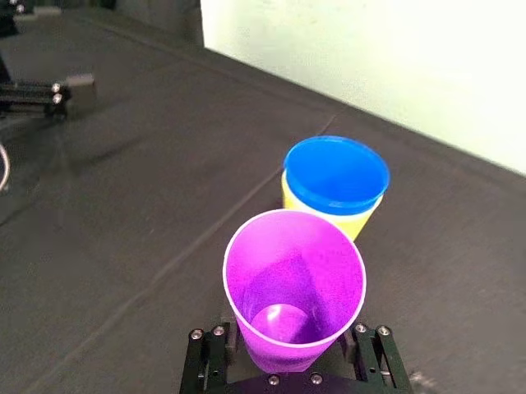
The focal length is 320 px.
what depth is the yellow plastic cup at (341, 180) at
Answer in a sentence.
The yellow plastic cup at (341, 180) lies at roughly 0.235 meters from the camera.
